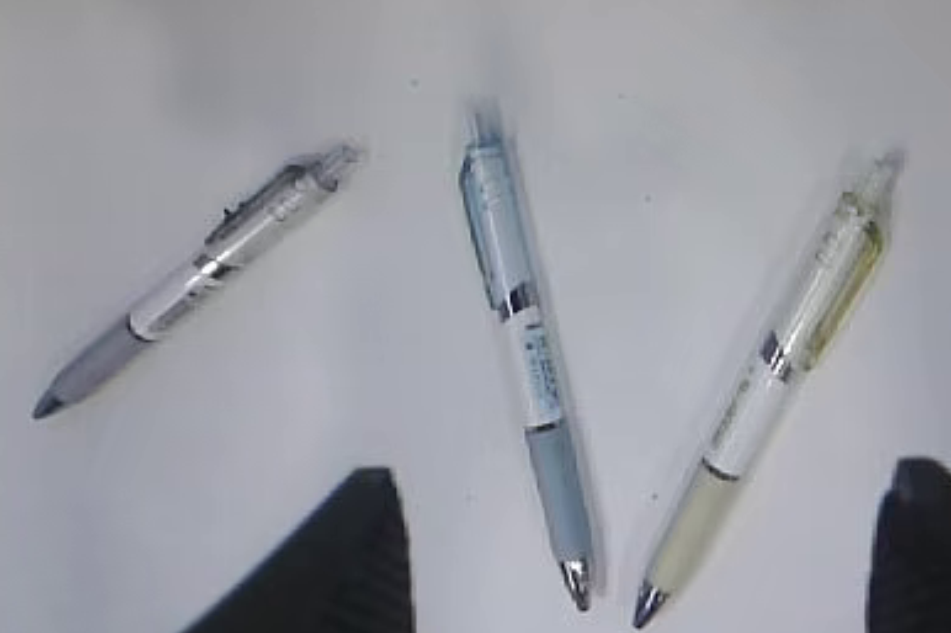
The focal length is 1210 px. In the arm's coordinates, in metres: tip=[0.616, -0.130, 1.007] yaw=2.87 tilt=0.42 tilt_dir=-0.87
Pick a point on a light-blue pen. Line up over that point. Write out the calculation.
Light-blue pen: pixel (493, 203)
Where the gripper would land: (892, 196)
Error right in the picture ≈ -0.110 m
Error up in the picture ≈ -0.007 m
Picture right, in the arm's axes = (cos(yaw), sin(yaw)) = (cos(2.87), sin(2.87)) = (-0.963, 0.268)
Picture up, in the arm's axes = (-sin(yaw), cos(yaw)) = (-0.268, -0.963)
Move = error right × picture right + error up × picture up = -0.110 × (-0.963, 0.268) + (-0.007) × (-0.268, -0.963) = (0.108, -0.023) m
Goal = tip + move = (0.616, -0.130) + (0.108, -0.023) = (0.724, -0.153) m
Distance to move = √(0.108² + (-0.023)²) = 0.110 m
Lined up before moving (within 0.02 m)? 0.110 ≥ 0.02, so no
